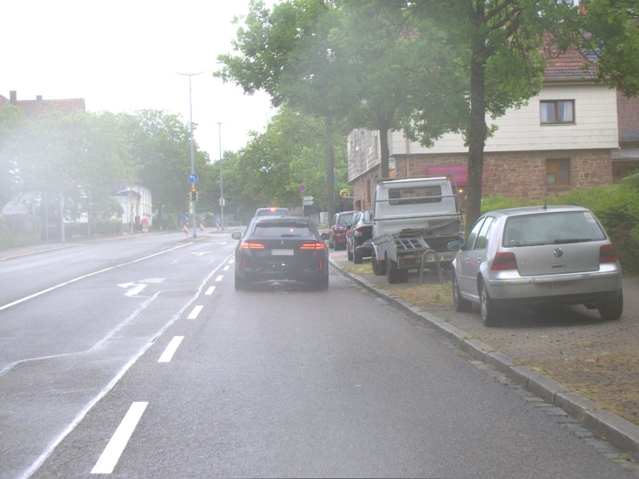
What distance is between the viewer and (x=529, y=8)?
23503 millimetres

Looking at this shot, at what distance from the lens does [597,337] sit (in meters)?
15.3

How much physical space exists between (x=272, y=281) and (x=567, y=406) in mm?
17027

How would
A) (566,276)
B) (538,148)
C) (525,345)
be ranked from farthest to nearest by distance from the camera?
1. (538,148)
2. (566,276)
3. (525,345)

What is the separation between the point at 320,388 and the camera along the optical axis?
1223 centimetres

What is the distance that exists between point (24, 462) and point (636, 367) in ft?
20.1

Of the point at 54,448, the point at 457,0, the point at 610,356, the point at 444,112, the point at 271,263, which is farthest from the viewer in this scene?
the point at 444,112

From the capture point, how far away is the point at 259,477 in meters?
8.01

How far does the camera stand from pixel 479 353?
14922mm

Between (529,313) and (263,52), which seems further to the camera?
(263,52)

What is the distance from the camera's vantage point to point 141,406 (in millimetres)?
10891

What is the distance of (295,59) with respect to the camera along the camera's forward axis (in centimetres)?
3443

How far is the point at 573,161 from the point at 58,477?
53.1m

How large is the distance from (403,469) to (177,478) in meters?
1.36

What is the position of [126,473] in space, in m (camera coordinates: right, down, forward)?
(-1.13, 1.35, 8.00)

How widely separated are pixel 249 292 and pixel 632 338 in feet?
41.9

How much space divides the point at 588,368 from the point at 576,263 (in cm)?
402

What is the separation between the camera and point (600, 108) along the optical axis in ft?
193

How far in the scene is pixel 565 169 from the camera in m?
59.4

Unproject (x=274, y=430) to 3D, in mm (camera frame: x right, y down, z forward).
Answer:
(-317, 1335, 9606)

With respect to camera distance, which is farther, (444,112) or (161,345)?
(444,112)

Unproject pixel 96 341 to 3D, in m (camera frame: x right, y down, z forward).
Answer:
(-2.70, 1.23, 16.56)

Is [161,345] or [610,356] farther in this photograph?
[161,345]
